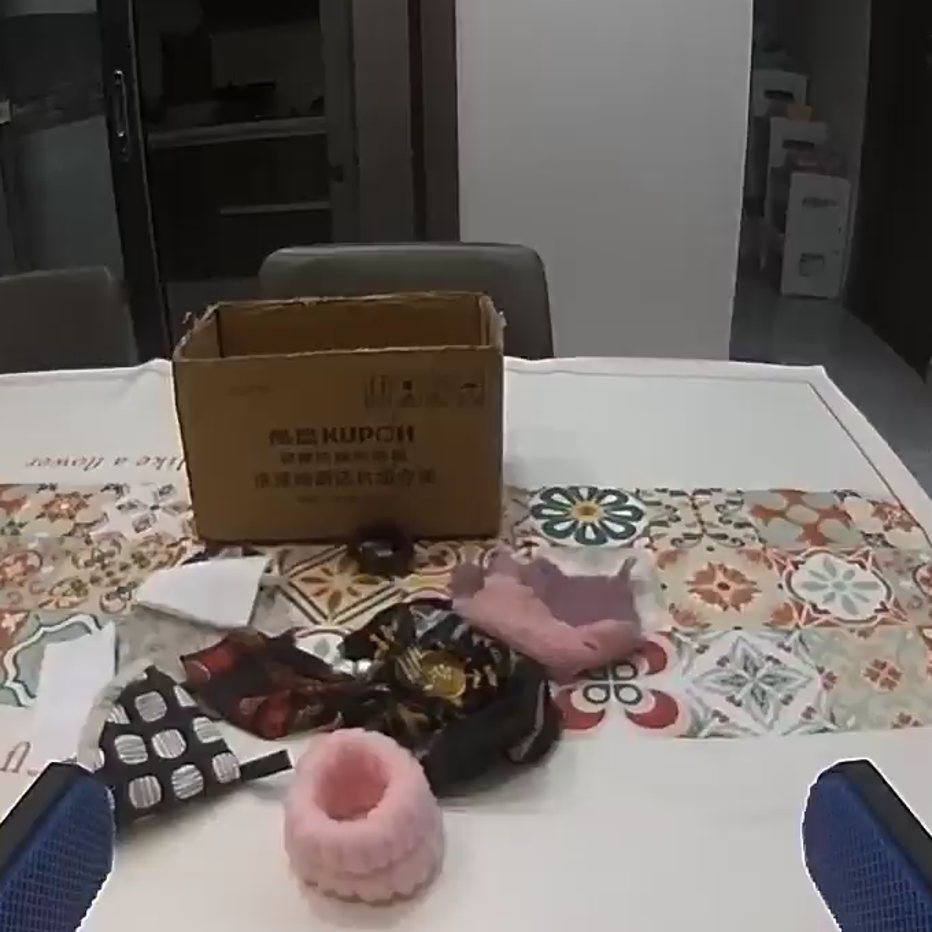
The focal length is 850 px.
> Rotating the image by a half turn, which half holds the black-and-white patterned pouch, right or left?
right
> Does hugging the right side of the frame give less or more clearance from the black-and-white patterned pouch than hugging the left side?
more
